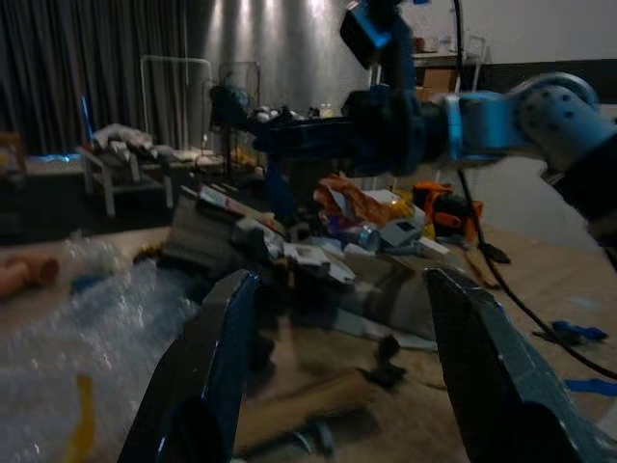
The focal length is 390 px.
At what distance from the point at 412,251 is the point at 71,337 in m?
0.51

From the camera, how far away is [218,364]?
0.07 m

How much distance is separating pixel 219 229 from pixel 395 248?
0.31m

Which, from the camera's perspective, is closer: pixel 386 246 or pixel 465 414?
pixel 465 414

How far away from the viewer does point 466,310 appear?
0.276 ft

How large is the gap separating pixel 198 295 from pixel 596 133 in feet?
1.08

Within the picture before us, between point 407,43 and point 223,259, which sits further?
point 223,259

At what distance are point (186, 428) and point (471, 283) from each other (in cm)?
6.8

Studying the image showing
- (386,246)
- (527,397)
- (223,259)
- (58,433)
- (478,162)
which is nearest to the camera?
(527,397)

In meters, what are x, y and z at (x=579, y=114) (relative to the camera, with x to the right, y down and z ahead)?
(0.184, -0.079, 0.263)

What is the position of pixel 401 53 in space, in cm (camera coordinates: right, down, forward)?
(6.7, -12.8, 28.1)

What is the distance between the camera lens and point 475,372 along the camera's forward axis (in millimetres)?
77

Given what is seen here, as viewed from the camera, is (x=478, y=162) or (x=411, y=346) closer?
(x=478, y=162)

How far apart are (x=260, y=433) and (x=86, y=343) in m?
0.15

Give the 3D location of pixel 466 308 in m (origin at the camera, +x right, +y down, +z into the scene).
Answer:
(0.034, 0.017, 0.084)

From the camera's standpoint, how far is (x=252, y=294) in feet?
0.34

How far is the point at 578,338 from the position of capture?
451 mm

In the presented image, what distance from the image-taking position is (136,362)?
300 millimetres

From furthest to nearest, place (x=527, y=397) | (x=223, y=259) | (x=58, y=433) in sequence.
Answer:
(x=223, y=259)
(x=58, y=433)
(x=527, y=397)

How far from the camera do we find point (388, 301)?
474 millimetres

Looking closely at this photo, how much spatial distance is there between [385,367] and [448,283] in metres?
0.31

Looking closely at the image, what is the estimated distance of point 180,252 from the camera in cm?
42.6

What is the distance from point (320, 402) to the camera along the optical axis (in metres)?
0.32
